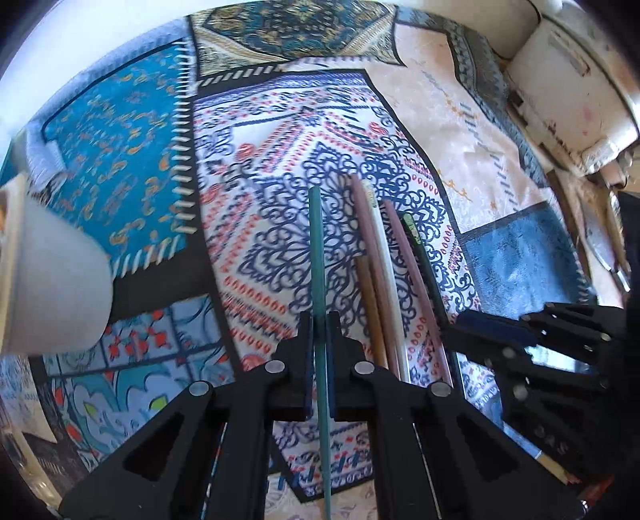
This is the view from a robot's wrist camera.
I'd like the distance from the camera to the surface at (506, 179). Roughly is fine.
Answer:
Roughly 19 cm from the viewpoint.
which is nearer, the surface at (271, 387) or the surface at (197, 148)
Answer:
Should be the surface at (271, 387).
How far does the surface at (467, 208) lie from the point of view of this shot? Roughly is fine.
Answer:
I'd say 17 cm.
